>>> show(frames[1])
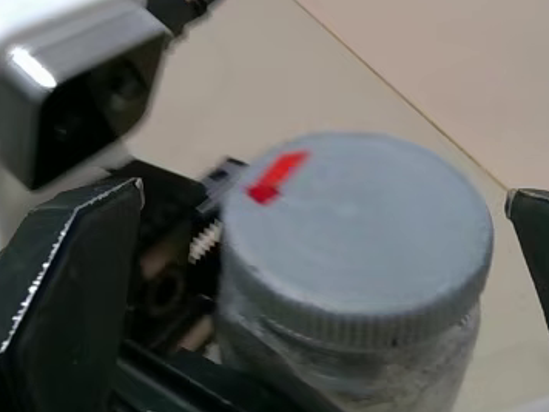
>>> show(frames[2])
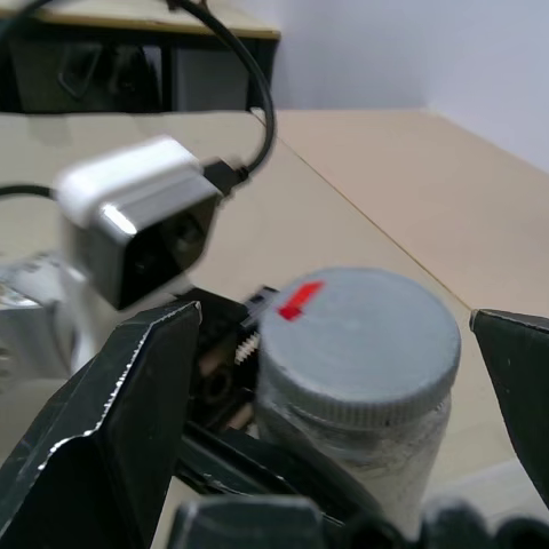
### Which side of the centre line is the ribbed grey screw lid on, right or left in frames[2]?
Right.

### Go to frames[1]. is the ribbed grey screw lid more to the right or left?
Right.

